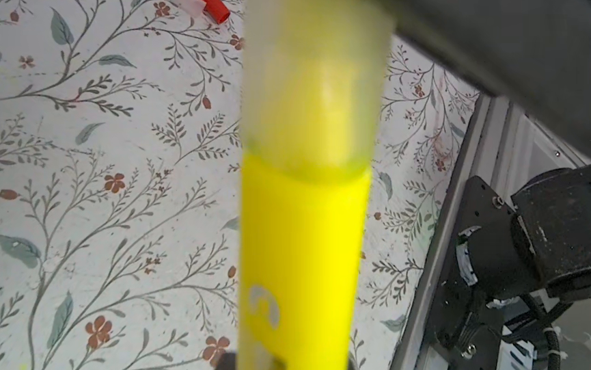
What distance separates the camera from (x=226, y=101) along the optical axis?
39.2 cm

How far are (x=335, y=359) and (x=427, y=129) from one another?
0.486 m

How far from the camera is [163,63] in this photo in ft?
1.225

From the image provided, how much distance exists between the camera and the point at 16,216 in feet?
0.917

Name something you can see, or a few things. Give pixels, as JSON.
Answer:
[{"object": "clear pen cap", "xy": [309, 64]}, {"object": "yellow pen", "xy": [299, 277]}]

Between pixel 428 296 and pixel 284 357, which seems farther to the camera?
pixel 428 296

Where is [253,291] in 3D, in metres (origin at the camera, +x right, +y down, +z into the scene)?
(-0.006, 0.013, 0.064)

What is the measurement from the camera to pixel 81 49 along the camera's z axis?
1.114 feet

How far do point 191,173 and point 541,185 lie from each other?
27.5 cm

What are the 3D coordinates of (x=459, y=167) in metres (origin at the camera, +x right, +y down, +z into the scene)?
(0.187, -0.022, 0.532)

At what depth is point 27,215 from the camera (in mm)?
282

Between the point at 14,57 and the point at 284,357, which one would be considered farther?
the point at 14,57

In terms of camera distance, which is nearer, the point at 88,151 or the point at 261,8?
the point at 261,8

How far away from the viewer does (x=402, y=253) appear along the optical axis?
1.412 ft

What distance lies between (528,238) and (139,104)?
335 millimetres

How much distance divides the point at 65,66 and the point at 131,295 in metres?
0.163

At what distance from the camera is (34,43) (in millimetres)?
322

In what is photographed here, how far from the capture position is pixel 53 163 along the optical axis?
30.1 cm
